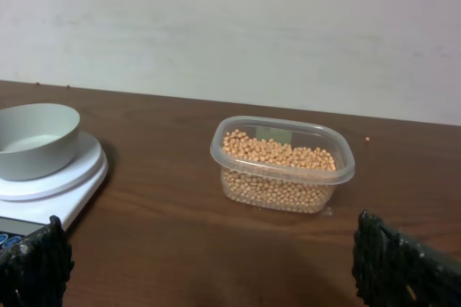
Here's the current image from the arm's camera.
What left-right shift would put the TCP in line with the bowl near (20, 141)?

Measured left/right from the fingertips, the bowl near (20, 141) sits 9.5 in to the left.

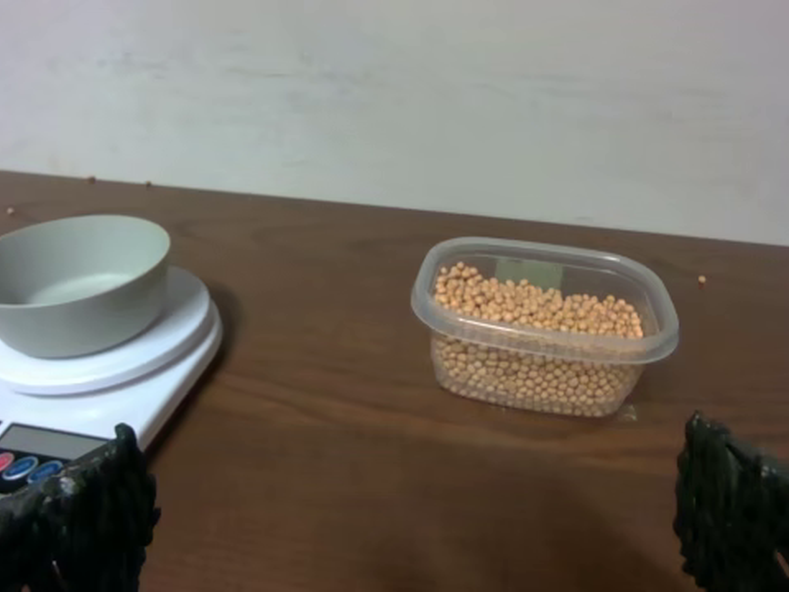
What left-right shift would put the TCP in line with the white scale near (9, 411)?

Measured left/right from the fingertips, the white scale near (9, 411) sits 8.8 in to the left.

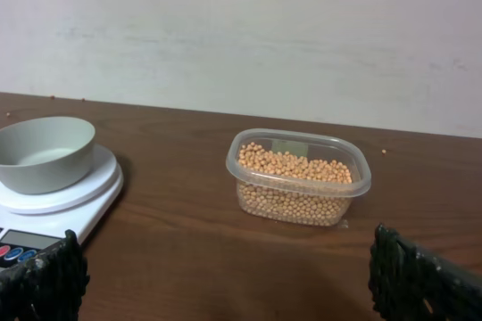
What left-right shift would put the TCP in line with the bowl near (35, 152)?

Measured left/right from the fingertips, the bowl near (35, 152) sits 9.5 in to the left.

